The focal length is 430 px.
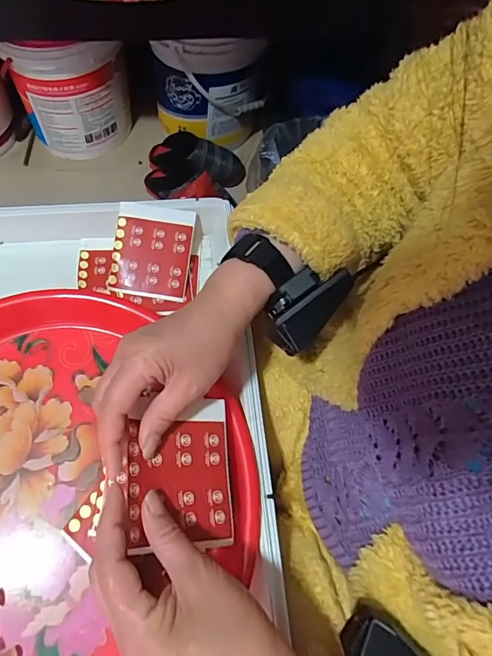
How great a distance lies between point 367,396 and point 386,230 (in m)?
0.142

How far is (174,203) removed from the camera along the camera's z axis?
44.3cm

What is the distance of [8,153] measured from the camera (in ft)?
3.618

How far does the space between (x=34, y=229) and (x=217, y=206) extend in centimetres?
20.2

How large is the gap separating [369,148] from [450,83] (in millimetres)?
71

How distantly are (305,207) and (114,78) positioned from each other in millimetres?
895

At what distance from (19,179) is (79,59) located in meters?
0.436

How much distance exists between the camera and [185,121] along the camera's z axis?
102.8cm

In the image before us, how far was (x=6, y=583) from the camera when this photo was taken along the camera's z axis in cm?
32.7

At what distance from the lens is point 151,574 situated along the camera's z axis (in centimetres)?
27.4

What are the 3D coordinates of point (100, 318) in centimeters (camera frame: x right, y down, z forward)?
(-14.5, -1.1, 40.3)

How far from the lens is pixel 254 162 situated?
2.822ft

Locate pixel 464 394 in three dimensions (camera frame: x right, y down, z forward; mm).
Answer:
(95, 27, 227)

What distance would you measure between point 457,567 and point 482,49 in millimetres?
256

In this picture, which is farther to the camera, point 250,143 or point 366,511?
point 250,143

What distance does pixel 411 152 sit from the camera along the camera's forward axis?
12.18 inches

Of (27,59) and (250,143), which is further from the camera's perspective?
(250,143)

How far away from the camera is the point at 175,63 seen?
882mm

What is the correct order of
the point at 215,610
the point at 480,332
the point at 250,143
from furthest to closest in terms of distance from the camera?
the point at 250,143
the point at 215,610
the point at 480,332

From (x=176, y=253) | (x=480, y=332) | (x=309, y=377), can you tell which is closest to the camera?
(x=480, y=332)

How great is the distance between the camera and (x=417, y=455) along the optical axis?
0.243m

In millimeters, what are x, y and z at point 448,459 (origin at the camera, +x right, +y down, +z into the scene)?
(85, 56, 224)

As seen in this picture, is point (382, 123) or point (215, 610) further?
point (382, 123)
